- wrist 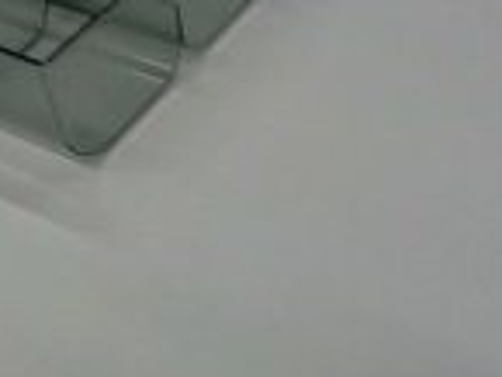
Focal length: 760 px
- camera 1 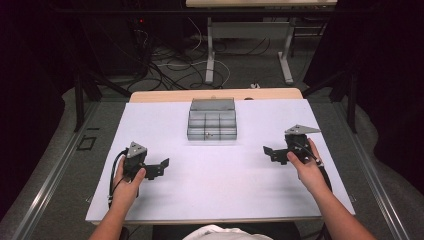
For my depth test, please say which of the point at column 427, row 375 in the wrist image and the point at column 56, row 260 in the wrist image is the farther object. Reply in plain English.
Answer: The point at column 56, row 260 in the wrist image, by depth.
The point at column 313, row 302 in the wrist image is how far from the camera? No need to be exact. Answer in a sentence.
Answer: That's 0.20 meters.
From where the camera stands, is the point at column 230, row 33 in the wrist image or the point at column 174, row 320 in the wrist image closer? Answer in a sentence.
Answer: The point at column 174, row 320 in the wrist image is closer to the camera.
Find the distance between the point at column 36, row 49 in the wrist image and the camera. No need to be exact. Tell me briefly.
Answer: Close to 0.28 meters.
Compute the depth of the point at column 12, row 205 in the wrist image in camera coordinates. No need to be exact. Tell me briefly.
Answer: Somewhere near 0.23 meters.
